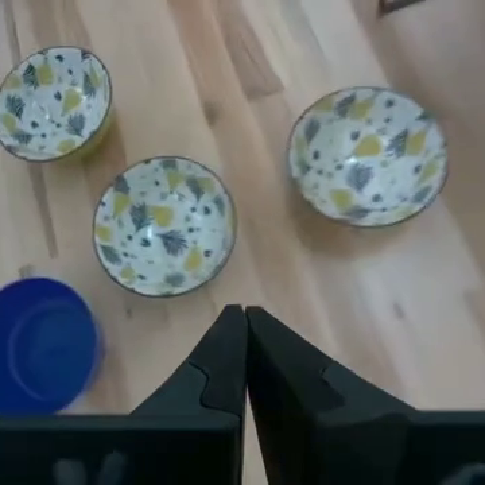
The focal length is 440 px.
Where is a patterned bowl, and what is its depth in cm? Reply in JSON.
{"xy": [368, 154], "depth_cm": 38.4}
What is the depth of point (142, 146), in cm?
44.3
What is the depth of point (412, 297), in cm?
36.0
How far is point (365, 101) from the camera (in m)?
0.362
